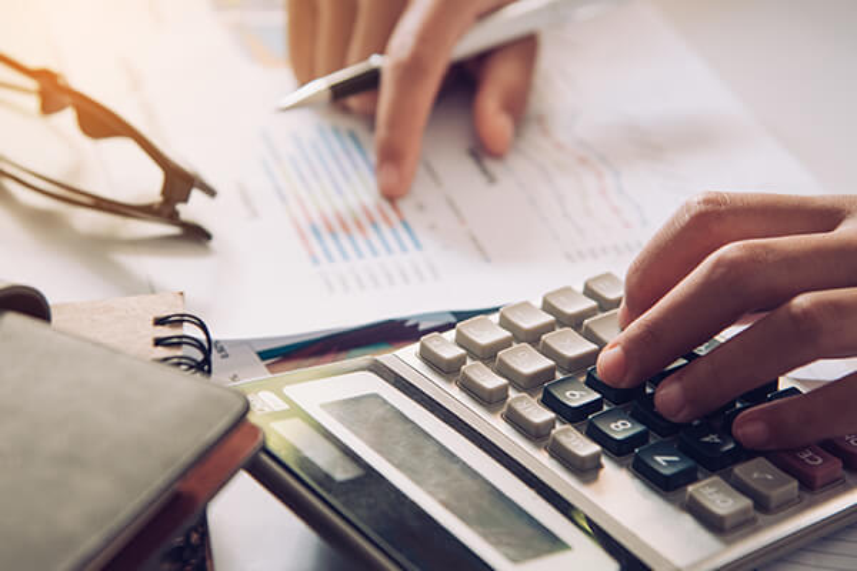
(1) farther from camera: the surface at (76, 236) or the grey calculator key at (764, 484)? Reply in plain English.
Solution: Looks like the surface at (76, 236).
(2) camera to the calculator display screen distance pls
A rough figure will do. Reply in plain English.
Solution: About 28cm.
(3) Give the 3D distance separating the calculator display screen at (444, 477) and the black calculator key at (664, 466). A rough figure will do. Reply in plain English.
Solution: ~5cm
